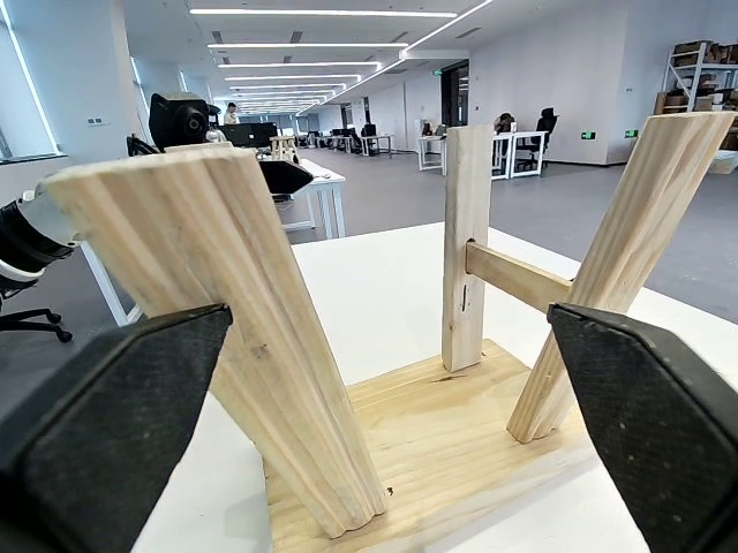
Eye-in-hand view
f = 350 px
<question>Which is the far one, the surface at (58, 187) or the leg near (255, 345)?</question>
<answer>The leg near (255, 345).</answer>
